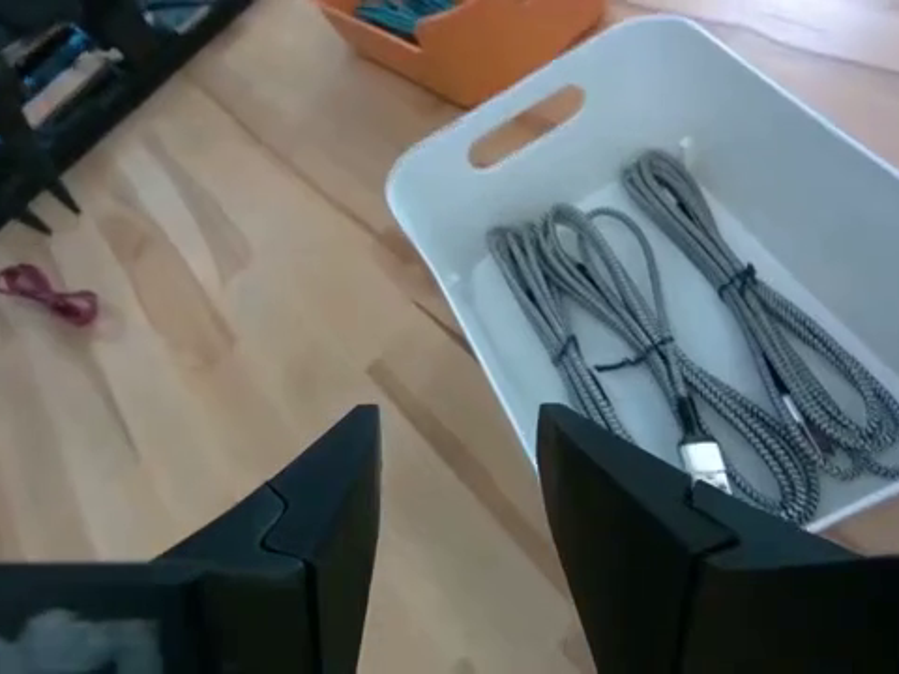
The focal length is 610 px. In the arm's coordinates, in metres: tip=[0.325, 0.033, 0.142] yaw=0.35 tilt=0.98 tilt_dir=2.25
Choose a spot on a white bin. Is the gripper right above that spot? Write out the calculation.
White bin: pixel (860, 246)
Going straight down, the gripper lands at: (626, 573)
Error right in the image ≈ 0.098 m
Error up in the image ≈ 0.088 m
Image right, in the arm's axes = (cos(yaw), sin(yaw)) = (cos(0.35), sin(0.35)) = (0.939, 0.343)
Image up, in the arm's axes = (-sin(yaw), cos(yaw)) = (-0.343, 0.939)
Move = error right × image right + error up × image up = 0.098 × (0.939, 0.343) + 0.088 × (-0.343, 0.939) = (0.062, 0.116) m
Goal = tip + move = (0.325, 0.033) + (0.062, 0.116) = (0.387, 0.149) m
Distance to move = √(0.062² + 0.116²) = 0.132 m
Lined up (within 0.02 m)? 0.132 ≥ 0.02, so no
